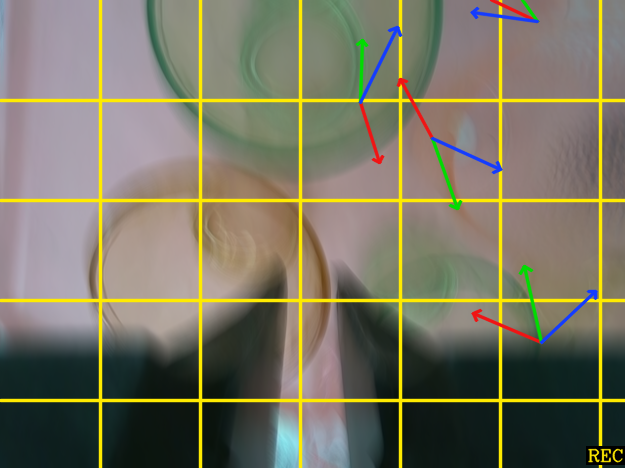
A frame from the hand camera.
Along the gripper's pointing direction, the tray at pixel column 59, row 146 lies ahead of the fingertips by 9cm.
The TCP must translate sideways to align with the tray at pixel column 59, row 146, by 14cm to the left.
